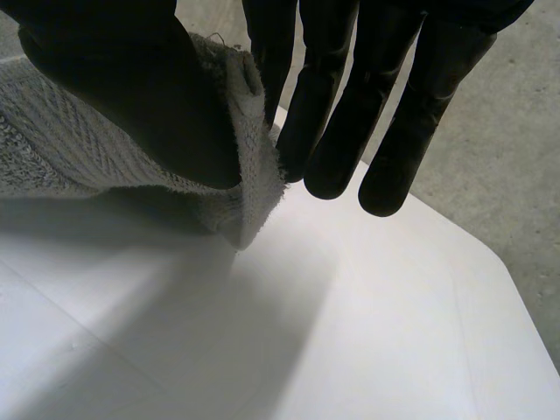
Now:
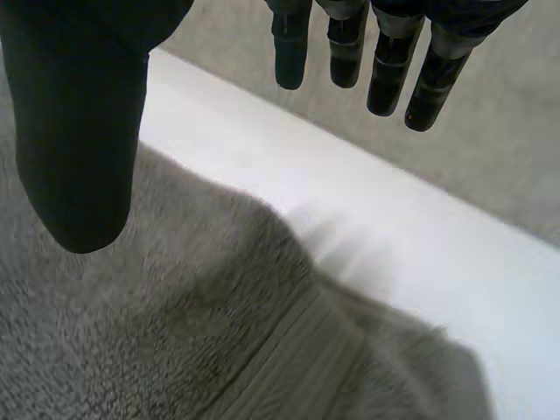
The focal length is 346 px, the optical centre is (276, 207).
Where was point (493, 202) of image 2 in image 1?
[369, 154]
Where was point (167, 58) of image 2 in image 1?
out of view
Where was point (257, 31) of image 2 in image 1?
out of view
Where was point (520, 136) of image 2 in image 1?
[391, 103]
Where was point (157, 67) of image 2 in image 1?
out of view
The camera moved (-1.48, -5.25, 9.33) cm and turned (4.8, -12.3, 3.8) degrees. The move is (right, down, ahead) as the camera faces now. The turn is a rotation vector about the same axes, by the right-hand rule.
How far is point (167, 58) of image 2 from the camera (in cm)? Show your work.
In image 1: out of view, so can't triangulate
Depth by eye ≈ 66.6 cm
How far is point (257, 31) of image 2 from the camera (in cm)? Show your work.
In image 1: out of view, so can't triangulate
Depth by eye ≈ 58.7 cm
